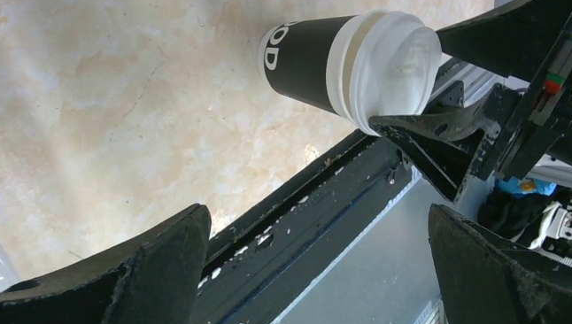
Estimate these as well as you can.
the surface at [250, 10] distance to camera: 32.7 centimetres
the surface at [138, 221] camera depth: 30.9 centimetres
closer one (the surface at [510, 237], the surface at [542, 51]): the surface at [542, 51]
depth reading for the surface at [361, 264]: 55.6 centimetres
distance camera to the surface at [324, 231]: 47.6 centimetres
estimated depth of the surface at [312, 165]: 43.6 centimetres
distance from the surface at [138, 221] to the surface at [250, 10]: 19.6 centimetres
